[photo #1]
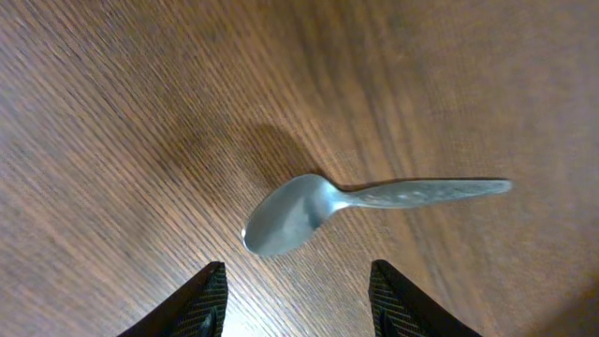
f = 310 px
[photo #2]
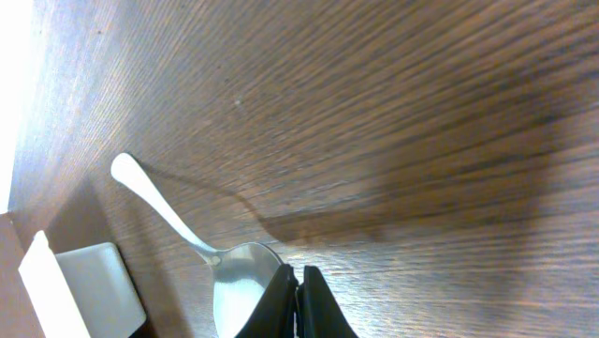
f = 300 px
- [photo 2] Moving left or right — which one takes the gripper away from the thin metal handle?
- Right.
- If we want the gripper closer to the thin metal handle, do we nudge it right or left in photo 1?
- Right.
